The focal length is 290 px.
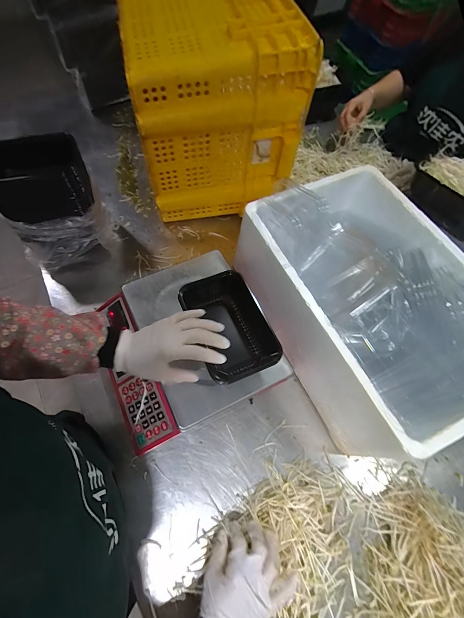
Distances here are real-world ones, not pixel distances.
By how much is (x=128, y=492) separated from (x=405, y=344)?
0.542m

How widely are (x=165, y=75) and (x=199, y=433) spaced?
0.634 metres

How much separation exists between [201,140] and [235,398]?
0.499 m

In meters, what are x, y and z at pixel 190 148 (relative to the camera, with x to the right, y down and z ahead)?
(-0.091, -0.329, 0.582)

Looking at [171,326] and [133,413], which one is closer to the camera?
[171,326]

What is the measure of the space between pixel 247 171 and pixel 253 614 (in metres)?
0.763

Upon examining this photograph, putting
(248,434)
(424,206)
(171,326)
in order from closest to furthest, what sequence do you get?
(171,326), (248,434), (424,206)

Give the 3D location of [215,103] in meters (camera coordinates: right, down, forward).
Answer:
(-0.034, -0.369, 0.510)

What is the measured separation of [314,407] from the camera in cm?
61.5

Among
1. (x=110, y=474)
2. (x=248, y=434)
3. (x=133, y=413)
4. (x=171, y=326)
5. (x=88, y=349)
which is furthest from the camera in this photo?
(x=248, y=434)

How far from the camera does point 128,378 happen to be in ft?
1.756

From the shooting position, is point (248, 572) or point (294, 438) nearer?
point (248, 572)

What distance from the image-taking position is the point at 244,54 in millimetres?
472

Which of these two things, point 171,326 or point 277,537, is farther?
point 277,537

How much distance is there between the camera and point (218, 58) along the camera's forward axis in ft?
1.536

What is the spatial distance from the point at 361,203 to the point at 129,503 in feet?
2.532

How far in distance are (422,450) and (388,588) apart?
0.255 meters

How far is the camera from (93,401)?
576 millimetres

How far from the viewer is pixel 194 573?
0.480m

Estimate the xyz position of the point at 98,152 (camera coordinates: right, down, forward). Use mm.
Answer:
(-423, -490, 852)

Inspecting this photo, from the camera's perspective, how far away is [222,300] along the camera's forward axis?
0.570 metres

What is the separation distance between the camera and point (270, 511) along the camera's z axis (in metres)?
0.516

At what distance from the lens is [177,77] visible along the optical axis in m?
0.465
